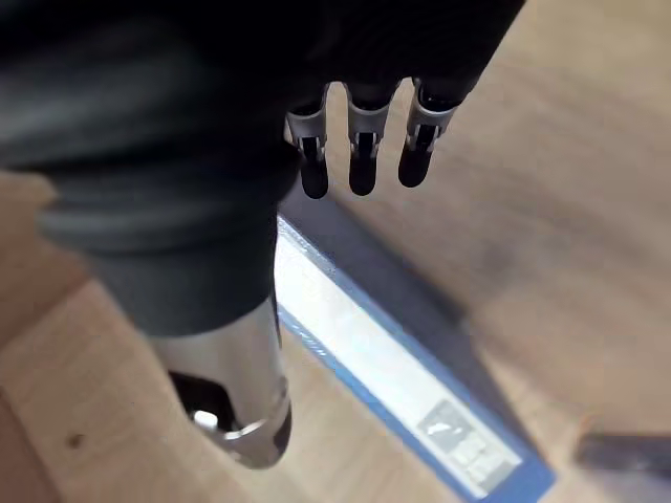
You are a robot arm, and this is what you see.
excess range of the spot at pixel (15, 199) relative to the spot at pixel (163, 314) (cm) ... 20.5
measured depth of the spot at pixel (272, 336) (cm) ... 7.2
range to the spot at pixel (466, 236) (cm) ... 25.8
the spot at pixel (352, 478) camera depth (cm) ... 29.6
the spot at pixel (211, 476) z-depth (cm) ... 31.7
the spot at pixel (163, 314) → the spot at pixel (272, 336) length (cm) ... 2.4
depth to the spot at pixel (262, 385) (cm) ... 7.1
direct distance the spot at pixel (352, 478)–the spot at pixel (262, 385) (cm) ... 28.6
